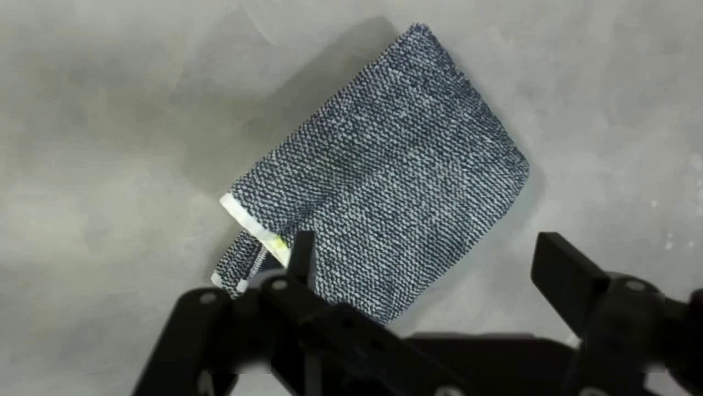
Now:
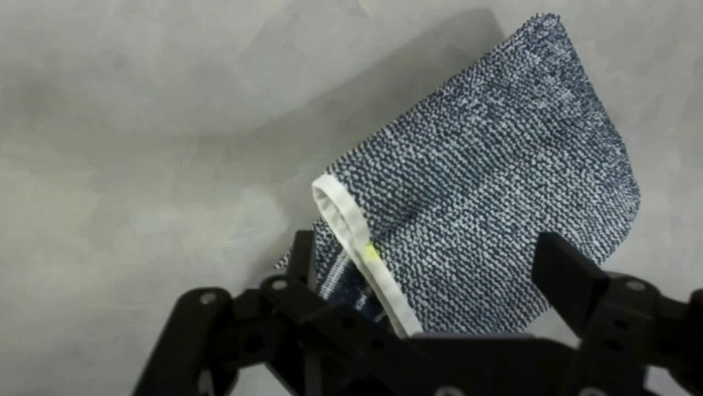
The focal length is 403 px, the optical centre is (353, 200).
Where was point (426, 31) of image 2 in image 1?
[326, 47]
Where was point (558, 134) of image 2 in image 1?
[423, 135]
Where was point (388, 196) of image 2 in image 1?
[274, 205]
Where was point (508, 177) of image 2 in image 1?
[385, 174]
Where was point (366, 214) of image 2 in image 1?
[259, 220]
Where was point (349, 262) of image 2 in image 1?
[266, 253]
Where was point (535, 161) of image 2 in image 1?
[406, 160]
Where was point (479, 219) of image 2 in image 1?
[364, 210]
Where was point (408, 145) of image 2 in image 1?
[286, 164]
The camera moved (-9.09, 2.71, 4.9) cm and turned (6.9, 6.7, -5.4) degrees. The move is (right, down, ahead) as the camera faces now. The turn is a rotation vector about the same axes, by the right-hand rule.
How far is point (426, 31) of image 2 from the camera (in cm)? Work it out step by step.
Match in image 1: (326, 47)
Lens distortion: small
With the camera's turn undone = (326, 47) rotated by (-6.9, -6.7, 5.4) degrees = (292, 95)
Shift in x = 292 - 426 = -134 px
Pixels from centre = 292 - 353 = -61 px
Depth = (focal length * move right - pixels from centre * move ahead) / shift = (403 * (-9.09) - (-61) * 4.9) / (-134) = (-3663.27 - (-298.9)) / (-134) = -3364.37 / (-134) = 25.1 cm
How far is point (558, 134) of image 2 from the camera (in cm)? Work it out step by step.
Match in image 1: (423, 135)
Lens distortion: small
With the camera's turn undone = (423, 135) rotated by (-6.9, -6.7, 5.4) degrees = (378, 189)
Shift in x = 378 - 558 = -180 px
Pixels from centre = 378 - 353 = 25 px
Depth = (focal length * move right - pixels from centre * move ahead) / shift = (403 * (-9.09) - 25 * 4.9) / (-180) = (-3663.27 - 122.5) / (-180) = -3785.77 / (-180) = 21.0 cm
